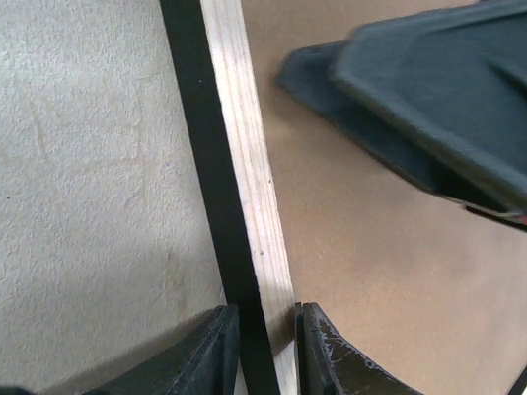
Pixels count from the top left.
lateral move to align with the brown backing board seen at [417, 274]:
8.0 cm right
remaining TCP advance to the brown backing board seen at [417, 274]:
6.5 cm
